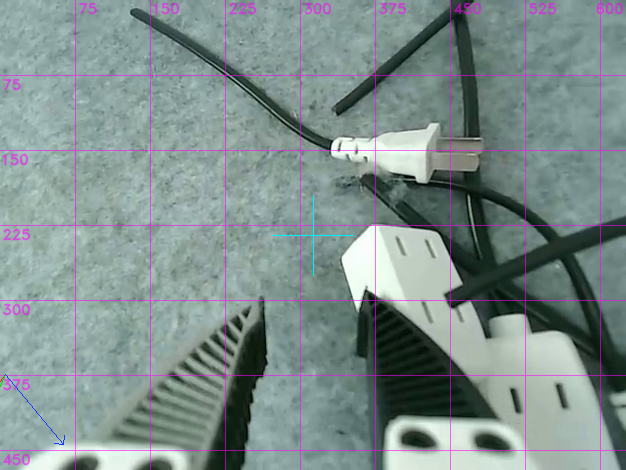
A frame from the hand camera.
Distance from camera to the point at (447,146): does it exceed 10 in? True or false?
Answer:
False
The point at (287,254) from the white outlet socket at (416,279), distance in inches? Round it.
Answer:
~2 in
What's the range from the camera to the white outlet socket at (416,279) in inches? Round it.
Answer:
~5 in
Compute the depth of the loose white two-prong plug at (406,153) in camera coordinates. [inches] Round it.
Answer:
~6 in
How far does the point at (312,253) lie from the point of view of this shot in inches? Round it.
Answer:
~7 in
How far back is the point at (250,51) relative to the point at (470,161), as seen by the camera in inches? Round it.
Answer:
~2 in
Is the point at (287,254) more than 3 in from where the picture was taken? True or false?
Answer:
True
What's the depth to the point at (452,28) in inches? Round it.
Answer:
~7 in
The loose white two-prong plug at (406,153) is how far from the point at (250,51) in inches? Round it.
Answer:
~4 in
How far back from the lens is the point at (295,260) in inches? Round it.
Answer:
~7 in
